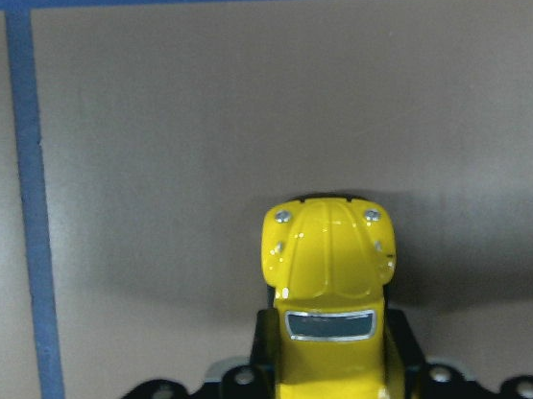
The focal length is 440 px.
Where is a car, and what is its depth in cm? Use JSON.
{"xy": [328, 246], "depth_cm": 15.0}
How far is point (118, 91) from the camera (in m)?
0.17
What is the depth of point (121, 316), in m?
0.18
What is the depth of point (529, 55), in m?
0.17
